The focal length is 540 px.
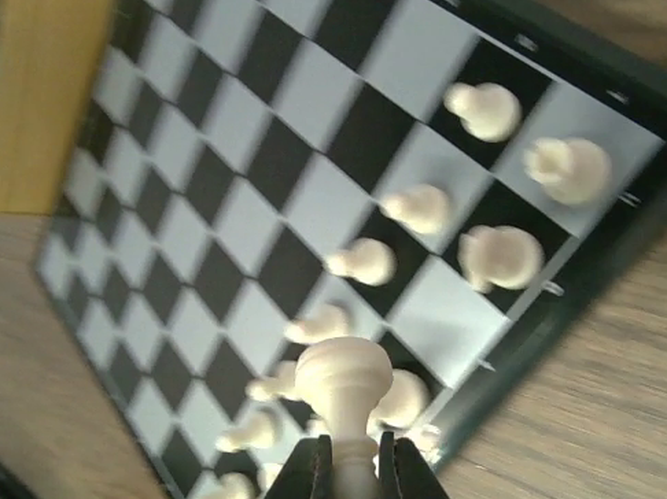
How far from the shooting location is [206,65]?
0.249 meters

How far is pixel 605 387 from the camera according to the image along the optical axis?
6.28 inches

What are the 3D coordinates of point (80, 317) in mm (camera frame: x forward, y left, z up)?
(328, 155, -42)

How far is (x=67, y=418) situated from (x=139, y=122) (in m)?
0.226

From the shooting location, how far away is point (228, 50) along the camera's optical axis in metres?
0.240

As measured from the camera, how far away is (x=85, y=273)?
32.3 cm

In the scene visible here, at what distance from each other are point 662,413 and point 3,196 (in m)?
0.353

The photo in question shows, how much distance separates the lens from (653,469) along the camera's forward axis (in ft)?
0.496

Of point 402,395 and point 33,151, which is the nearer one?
point 402,395

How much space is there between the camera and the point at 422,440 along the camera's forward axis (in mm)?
181

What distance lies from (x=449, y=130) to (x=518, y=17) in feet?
0.124

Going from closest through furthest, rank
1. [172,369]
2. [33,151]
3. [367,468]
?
[367,468], [172,369], [33,151]

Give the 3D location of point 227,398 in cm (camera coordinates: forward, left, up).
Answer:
(24.4, 4.9, -6.9)

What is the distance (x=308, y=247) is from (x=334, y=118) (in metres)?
0.050

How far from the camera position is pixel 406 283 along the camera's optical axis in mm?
184

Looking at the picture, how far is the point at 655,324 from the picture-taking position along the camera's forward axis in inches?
5.96

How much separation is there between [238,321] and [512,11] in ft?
0.526

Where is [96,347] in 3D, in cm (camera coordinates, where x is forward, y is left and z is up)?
(31.7, 14.0, -5.8)

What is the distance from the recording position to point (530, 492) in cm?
17.4

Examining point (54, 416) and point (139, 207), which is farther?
point (54, 416)

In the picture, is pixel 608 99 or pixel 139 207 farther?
pixel 139 207

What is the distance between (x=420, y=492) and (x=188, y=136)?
0.733 ft

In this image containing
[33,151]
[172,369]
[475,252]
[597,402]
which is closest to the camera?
[475,252]
